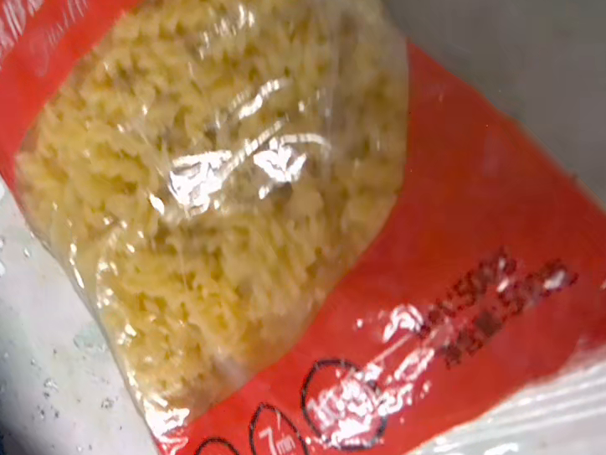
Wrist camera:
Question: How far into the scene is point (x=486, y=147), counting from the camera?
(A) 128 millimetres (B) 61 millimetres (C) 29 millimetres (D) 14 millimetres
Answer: A

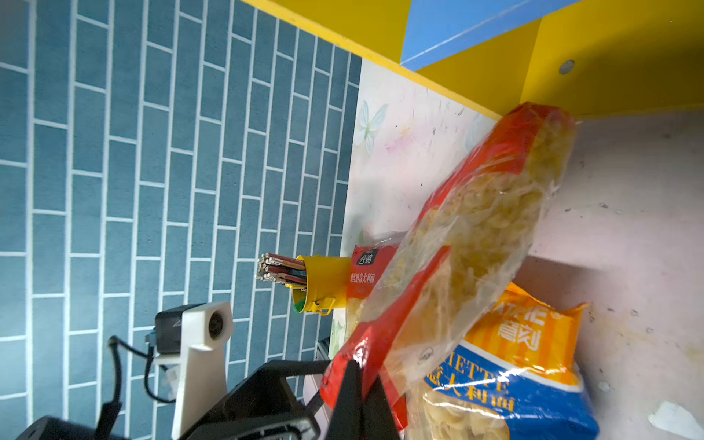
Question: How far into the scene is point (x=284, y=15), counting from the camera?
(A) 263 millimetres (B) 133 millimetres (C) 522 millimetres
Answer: B

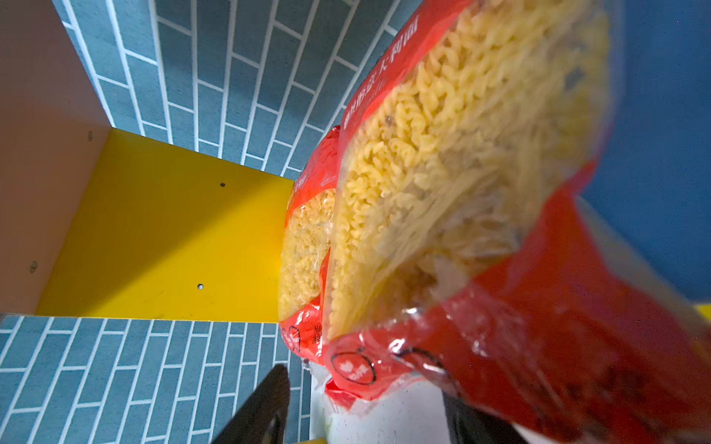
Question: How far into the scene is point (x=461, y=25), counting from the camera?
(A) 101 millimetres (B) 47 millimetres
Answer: A

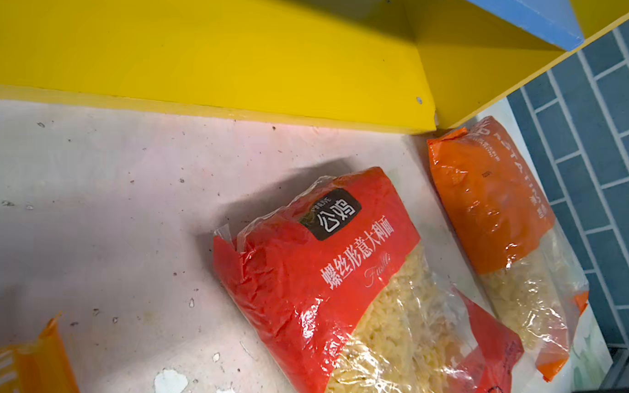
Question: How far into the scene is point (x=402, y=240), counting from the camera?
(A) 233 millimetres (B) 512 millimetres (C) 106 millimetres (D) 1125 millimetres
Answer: A

